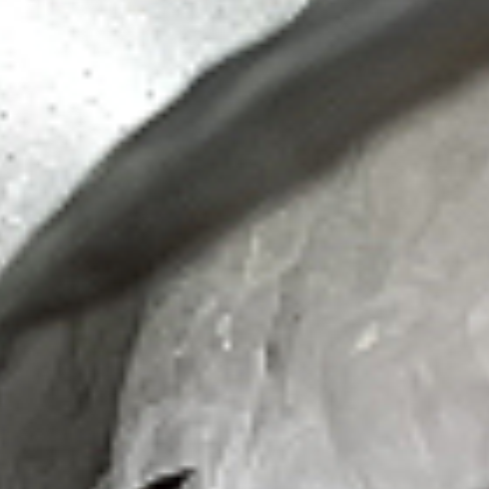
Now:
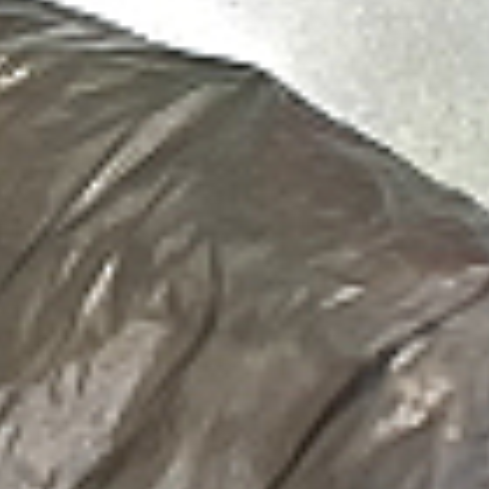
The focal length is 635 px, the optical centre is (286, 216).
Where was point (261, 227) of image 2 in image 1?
out of view
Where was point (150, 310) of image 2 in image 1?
out of view
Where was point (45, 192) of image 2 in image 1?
out of view
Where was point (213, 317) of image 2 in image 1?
out of view
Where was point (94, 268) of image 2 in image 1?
out of view
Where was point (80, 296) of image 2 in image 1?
out of view
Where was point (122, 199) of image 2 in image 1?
out of view
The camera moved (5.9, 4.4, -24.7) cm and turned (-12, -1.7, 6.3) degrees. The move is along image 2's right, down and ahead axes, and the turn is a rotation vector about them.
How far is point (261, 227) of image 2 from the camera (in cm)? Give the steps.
In image 1: out of view, so can't triangulate
Depth by eye ≈ 12.9 cm
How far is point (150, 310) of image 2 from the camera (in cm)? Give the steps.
In image 1: out of view, so can't triangulate
Depth by eye ≈ 11.9 cm
